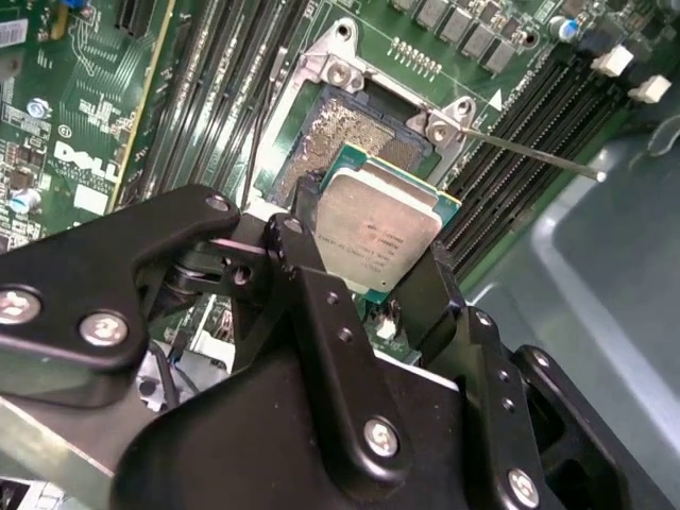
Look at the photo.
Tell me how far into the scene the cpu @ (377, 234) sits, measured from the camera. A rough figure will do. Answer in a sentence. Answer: The cpu @ (377, 234) is at a depth of 15 cm.
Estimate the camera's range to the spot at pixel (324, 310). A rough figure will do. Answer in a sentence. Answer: In camera coordinates, the spot at pixel (324, 310) has a depth of 8 cm.
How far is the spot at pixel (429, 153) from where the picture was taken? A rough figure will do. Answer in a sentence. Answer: Seen from the camera, the spot at pixel (429, 153) lies at a depth of 18 cm.
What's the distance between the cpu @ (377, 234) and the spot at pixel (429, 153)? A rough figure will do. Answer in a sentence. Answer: The direct distance between the cpu @ (377, 234) and the spot at pixel (429, 153) works out to 5 cm.
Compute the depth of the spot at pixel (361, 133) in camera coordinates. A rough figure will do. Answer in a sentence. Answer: From the viewpoint of this photo, the spot at pixel (361, 133) is 17 cm away.
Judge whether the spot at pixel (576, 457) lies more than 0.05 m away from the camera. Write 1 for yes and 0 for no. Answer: 1
